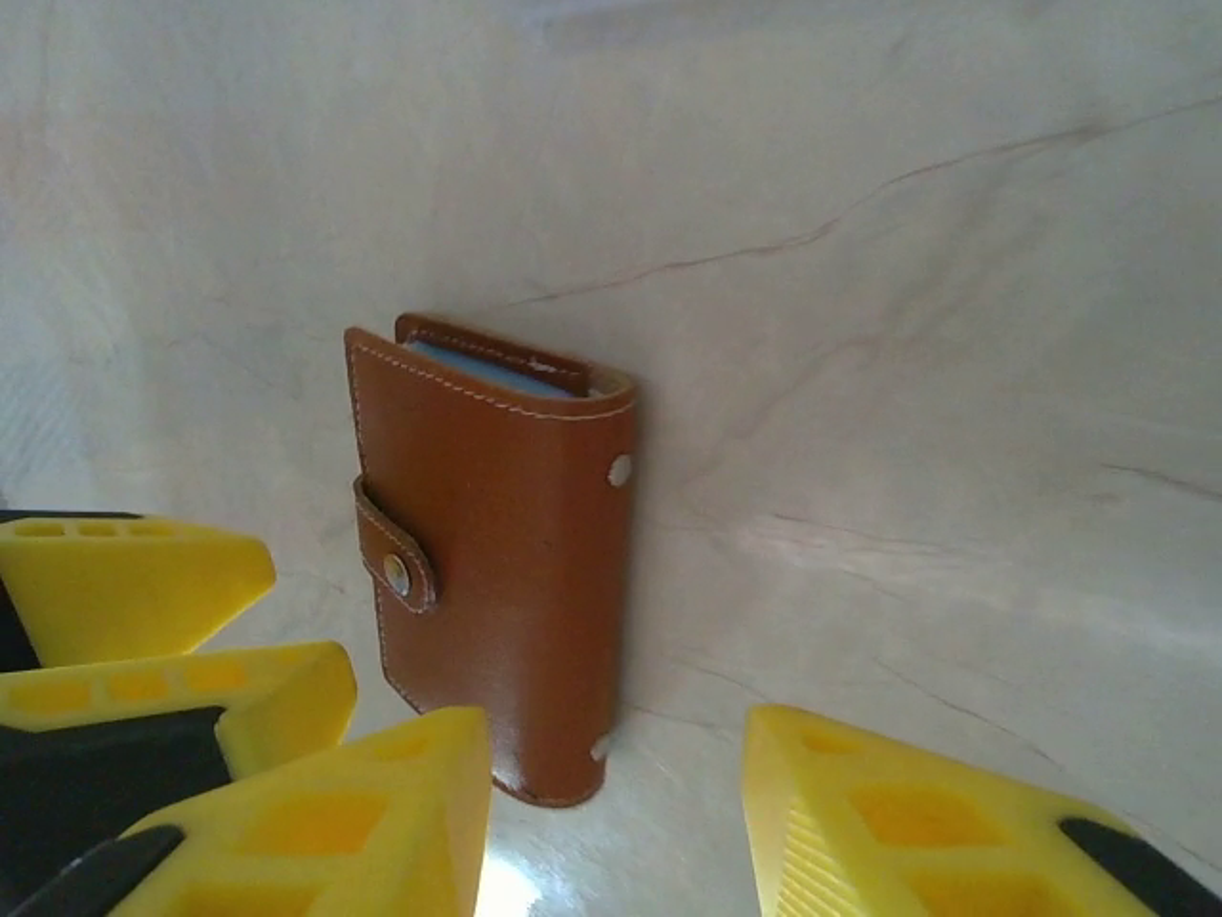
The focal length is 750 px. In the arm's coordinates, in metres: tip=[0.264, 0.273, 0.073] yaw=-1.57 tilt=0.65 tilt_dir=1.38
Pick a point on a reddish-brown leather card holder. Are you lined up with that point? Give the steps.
Reddish-brown leather card holder: pixel (493, 486)
Spot straight below the gripper: (810, 560)
Error right in the picture ≈ -0.057 m
Error up in the picture ≈ 0.009 m
Picture right, in the arm's axes = (cos(yaw), sin(yaw)) = (cos(-1.57), sin(-1.57)) = (0.001, -1.000)
Picture up, in the arm's axes = (-sin(yaw), cos(yaw)) = (1.000, 0.001)
Move = error right * picture right + error up * picture up = -0.057 * (0.001, -1.000) + 0.009 * (1.000, 0.001) = (0.009, 0.057) m
Goal = tip + move = (0.264, 0.273) + (0.009, 0.057) = (0.273, 0.330) m
Length of the move = sqrt(0.009^2 + 0.057^2) = 0.058 m
Lined up (within 0.02 m)? 0.058 >= 0.02, so no
